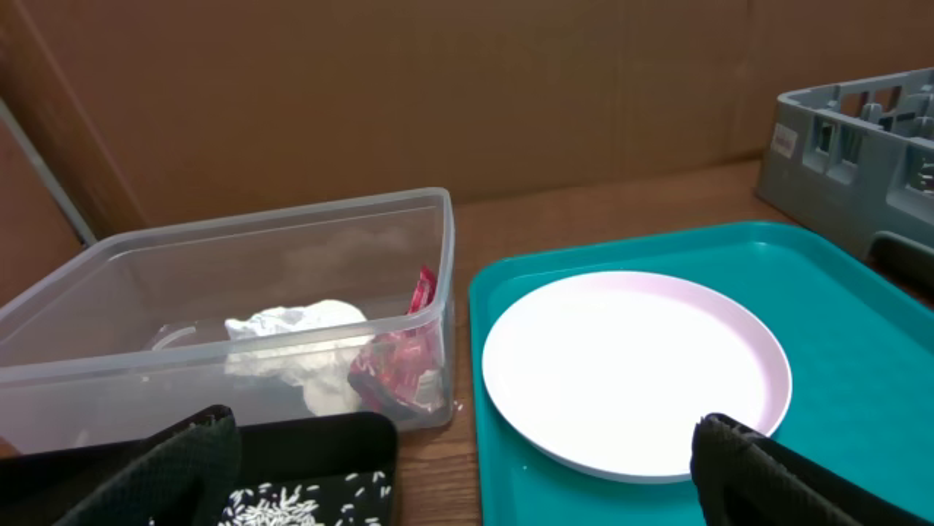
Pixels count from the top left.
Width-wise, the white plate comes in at 18.0 cm.
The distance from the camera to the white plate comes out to 33.2 cm.
